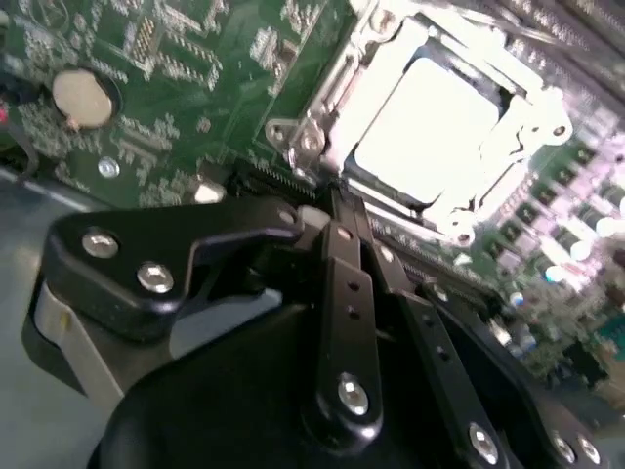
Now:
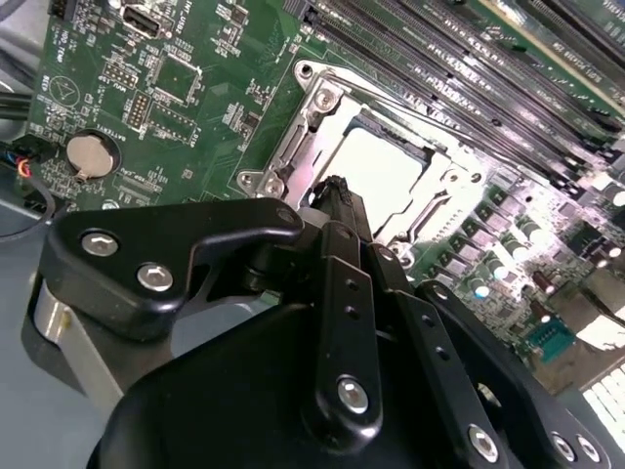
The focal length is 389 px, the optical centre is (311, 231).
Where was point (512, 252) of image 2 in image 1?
[595, 225]
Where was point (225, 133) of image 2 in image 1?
[252, 70]
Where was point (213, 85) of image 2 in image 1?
[239, 4]
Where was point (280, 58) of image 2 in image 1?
out of view
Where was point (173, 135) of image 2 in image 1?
[187, 73]
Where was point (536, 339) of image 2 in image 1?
[609, 333]
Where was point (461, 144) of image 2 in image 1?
[546, 85]
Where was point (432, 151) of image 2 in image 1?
[510, 95]
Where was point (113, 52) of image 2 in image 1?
out of view
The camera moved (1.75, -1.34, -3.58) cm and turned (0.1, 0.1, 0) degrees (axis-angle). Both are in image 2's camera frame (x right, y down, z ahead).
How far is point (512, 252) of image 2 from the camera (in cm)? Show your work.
Match in image 1: (595, 225)
Lens distortion: small
Corrected for the turn = (595, 225) rotated by (-0.1, -0.1, 0) degrees = (594, 226)
Disparity in x = 594 - 512 = 82 px
Pixels from centre = 594 - 311 = 283 px
Depth = (focal length * move right - pixels from centre * move ahead) / disparity = (389 * 1.75 - 283 * (-3.58)) / 82 = (680.75 - (-1013.14)) / 82 = 1693.89 / 82 = 20.7 cm
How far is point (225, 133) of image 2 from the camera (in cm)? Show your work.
Match in image 1: (252, 70)
Lens distortion: small
Corrected for the turn = (252, 70) rotated by (-0.1, -0.1, 0) degrees = (251, 71)
Disparity in y = 71 - 133 = -62 px
Pixels from centre = 71 - 231 = -160 px
Depth = (focal length * move down - pixels from centre * move ahead) / disparity = (389 * (-1.34) - (-160) * (-3.58)) / (-62) = (-521.26 - 572.8) / (-62) = -1094.06 / (-62) = 17.6 cm
